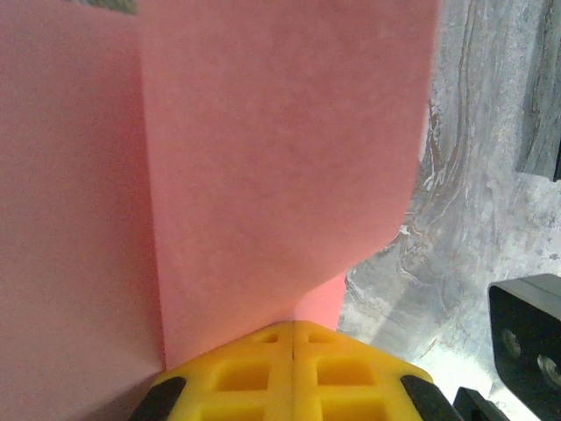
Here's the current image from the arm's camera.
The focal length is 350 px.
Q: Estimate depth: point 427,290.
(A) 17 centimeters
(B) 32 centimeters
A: (A) 17 centimeters
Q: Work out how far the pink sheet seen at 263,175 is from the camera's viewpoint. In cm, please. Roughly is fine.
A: 6 centimeters.
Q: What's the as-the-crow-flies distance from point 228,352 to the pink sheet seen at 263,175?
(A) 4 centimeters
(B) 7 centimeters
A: (A) 4 centimeters
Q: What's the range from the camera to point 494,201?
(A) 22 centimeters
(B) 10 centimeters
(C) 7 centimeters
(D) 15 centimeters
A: (A) 22 centimeters
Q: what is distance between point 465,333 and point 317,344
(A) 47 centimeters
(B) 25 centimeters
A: (B) 25 centimeters
